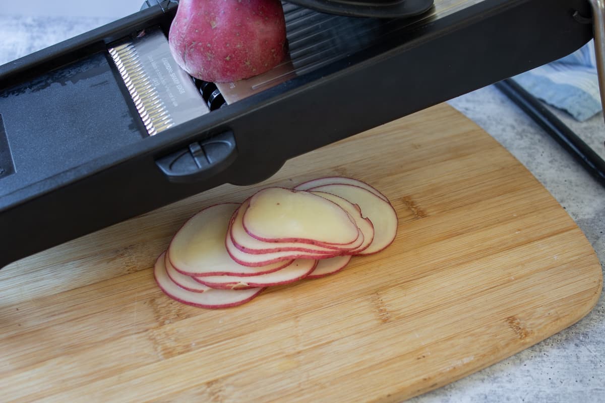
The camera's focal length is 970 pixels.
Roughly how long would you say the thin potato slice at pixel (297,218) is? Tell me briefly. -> Roughly 2.2 inches at its longest.
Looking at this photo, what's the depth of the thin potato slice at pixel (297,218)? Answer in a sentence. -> Its depth is about 18.4 inches.
